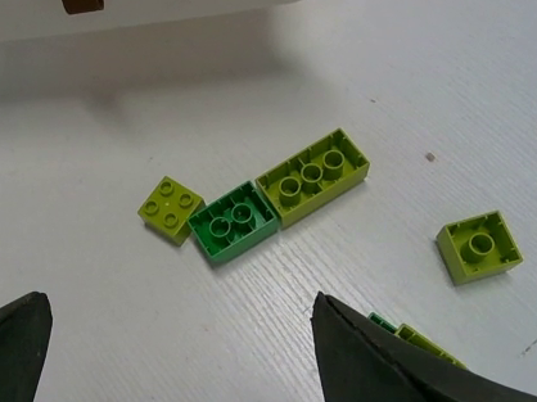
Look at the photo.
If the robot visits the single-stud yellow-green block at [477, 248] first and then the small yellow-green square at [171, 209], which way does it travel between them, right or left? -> left
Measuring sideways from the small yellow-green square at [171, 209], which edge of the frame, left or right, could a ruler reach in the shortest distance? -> left
